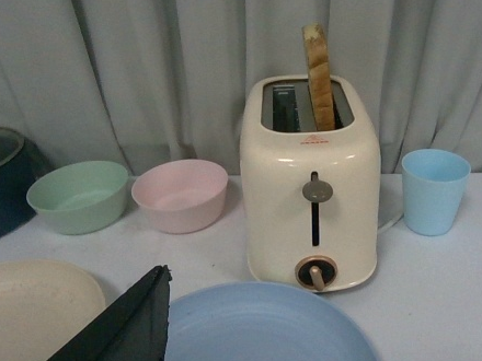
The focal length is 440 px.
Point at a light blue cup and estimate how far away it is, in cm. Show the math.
Position in the image: (437, 204)
Edge pixels: (436, 149), (436, 235)
Span in pixels = 235 - 149 = 86 px
Actual span ~ 10.3 cm
Distance from the camera = focal length * actual span / span in pixels = 440 * 10.3 / 86 = 52.7 cm
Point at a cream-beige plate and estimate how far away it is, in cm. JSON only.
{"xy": [11, 312], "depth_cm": 41.9}
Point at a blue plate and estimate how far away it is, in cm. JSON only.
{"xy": [262, 353], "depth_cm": 37.5}
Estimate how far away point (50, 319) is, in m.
0.409
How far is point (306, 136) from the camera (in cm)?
38.5
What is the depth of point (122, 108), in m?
0.575
